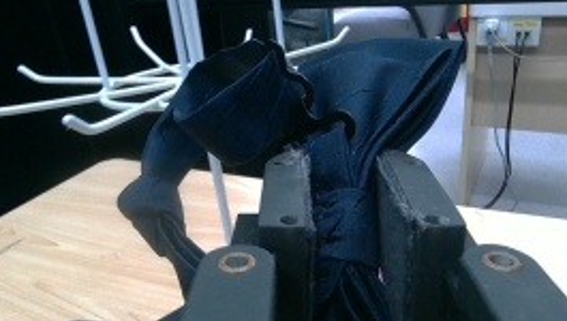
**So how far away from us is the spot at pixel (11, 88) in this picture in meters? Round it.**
1.23m.

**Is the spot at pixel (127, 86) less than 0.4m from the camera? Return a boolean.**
True

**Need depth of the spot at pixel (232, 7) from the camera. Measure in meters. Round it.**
1.28m.

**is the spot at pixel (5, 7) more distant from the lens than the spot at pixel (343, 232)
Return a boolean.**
True

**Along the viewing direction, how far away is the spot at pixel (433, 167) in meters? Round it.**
1.93m.

